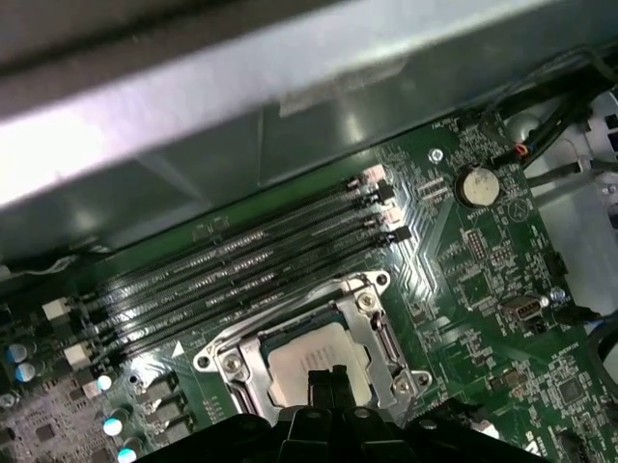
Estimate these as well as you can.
Is the separation between the cpu cover at x=364, y=333 and the camera under 3 inches?
No.
Between the surface at x=381, y=344 and the cpu cover at x=364, y=333, what's the distance? Use inches. Just the number.
0.4
Can you tell how far the coin battery at x=474, y=186 is from the camera? Use inches. Just the number.
7.6
Distance, the surface at x=135, y=375 to the coin battery at x=474, y=186? Use inches. Just the number.
7.4
distance the surface at x=52, y=414 and the surface at x=400, y=306
Use inches. Just the number.
6.6
How far is the surface at x=183, y=310 from the surface at x=198, y=244? Use inches. Just the number.
1.2
